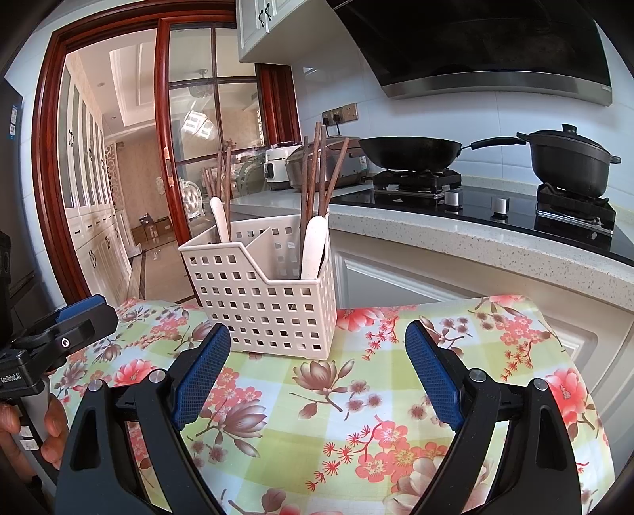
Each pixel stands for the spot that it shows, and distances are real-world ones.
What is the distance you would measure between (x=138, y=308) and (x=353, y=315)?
1.446 feet

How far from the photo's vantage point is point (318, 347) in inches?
9.84

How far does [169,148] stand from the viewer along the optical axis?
3.311ft

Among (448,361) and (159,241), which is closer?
(448,361)

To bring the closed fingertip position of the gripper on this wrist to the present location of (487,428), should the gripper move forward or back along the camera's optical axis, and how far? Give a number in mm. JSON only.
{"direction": "back", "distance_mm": 86}

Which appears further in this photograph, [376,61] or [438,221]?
[376,61]

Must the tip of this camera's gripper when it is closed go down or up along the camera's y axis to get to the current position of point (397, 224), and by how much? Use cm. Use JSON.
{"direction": "up", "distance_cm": 10.1}

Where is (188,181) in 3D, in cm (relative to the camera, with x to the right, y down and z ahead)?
(-73.0, -45.1, 116.9)

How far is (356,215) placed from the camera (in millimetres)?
472

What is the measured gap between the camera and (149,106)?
9.928 ft

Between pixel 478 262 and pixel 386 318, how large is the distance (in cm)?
17.3

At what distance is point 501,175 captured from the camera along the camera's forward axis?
2.103 feet

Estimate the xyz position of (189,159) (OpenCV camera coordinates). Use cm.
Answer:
(-72.3, -57.5, 114.1)

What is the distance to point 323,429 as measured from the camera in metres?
0.18

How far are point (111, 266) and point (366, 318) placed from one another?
8.585 ft

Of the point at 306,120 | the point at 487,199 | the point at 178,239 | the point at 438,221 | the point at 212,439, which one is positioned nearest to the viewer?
the point at 212,439

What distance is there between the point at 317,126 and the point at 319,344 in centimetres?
23.5

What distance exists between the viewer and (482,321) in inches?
10.34

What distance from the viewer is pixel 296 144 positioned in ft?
3.94

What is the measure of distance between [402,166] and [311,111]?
96.2 centimetres

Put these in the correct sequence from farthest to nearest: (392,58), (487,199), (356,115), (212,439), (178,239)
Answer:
1. (178,239)
2. (356,115)
3. (392,58)
4. (487,199)
5. (212,439)

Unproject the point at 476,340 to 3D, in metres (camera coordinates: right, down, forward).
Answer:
(0.189, 0.094, 0.237)

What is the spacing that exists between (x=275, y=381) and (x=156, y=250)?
15.322ft

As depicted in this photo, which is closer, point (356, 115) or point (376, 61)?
point (376, 61)

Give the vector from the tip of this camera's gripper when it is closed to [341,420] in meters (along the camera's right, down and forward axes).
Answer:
(0.019, 0.104, 0.055)

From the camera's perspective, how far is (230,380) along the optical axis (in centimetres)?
23.9

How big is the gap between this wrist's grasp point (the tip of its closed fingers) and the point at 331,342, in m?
0.16
